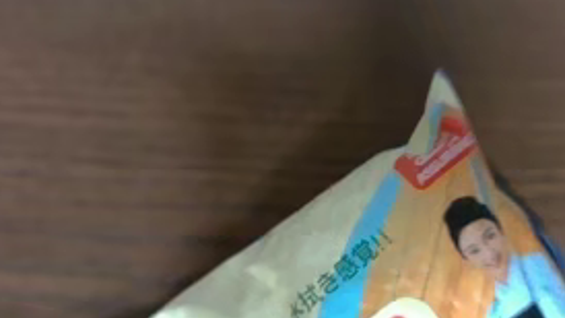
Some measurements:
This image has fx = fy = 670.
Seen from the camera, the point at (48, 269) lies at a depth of 24.3 cm.
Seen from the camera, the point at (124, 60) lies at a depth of 26.2 cm.
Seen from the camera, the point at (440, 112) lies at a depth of 22.0 cm.
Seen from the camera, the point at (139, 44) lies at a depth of 26.4 cm.
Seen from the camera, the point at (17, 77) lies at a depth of 25.9 cm.
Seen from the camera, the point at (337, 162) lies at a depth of 25.6 cm.
